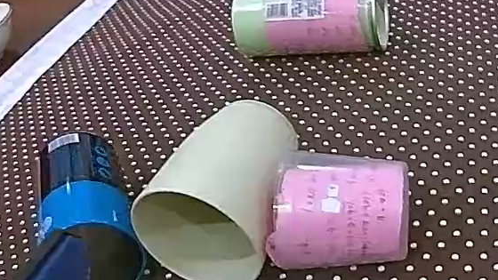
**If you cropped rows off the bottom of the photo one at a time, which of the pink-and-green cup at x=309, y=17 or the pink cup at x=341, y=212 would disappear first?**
the pink cup

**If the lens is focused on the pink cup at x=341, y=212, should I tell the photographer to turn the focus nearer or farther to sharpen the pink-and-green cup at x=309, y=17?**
farther

